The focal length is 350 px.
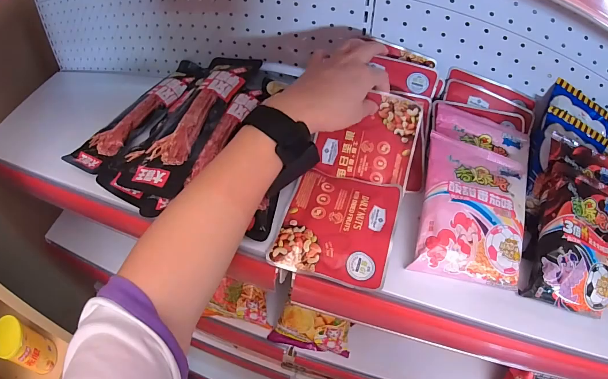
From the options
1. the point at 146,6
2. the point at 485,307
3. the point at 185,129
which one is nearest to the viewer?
the point at 485,307

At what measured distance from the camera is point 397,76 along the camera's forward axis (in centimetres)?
43.1

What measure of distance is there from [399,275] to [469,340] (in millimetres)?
102

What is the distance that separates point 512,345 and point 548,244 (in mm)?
115

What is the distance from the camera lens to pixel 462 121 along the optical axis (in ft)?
1.34

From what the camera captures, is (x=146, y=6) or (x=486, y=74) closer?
(x=486, y=74)

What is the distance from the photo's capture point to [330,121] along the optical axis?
0.31 meters

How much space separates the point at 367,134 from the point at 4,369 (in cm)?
70.1

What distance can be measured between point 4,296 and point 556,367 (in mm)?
682

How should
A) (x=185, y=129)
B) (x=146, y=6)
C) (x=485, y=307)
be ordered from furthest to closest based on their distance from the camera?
(x=146, y=6) → (x=185, y=129) → (x=485, y=307)

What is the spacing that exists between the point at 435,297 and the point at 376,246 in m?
0.08

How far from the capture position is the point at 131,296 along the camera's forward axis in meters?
0.21

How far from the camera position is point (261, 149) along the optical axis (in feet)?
0.93

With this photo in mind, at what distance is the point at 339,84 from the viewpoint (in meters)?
0.32

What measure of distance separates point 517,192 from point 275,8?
1.264ft

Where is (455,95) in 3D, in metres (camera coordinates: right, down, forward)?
(0.201, -0.131, 0.430)

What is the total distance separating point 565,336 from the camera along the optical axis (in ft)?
0.91

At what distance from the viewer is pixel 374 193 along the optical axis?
385 mm

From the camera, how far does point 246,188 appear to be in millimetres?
278

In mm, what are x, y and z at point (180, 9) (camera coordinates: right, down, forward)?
(-188, -291, 480)

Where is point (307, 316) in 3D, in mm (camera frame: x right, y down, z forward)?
(6, 209, 554)
